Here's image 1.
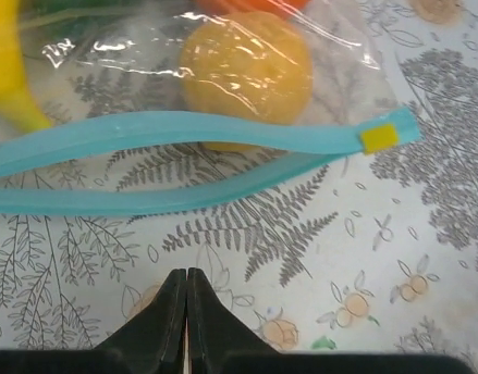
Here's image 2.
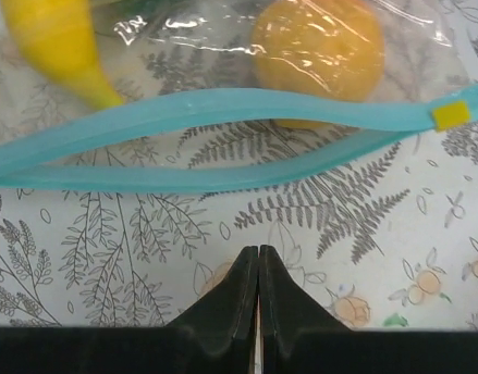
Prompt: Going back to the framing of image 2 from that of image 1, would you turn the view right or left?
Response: left

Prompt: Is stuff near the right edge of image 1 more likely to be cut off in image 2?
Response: yes

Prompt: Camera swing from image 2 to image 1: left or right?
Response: right

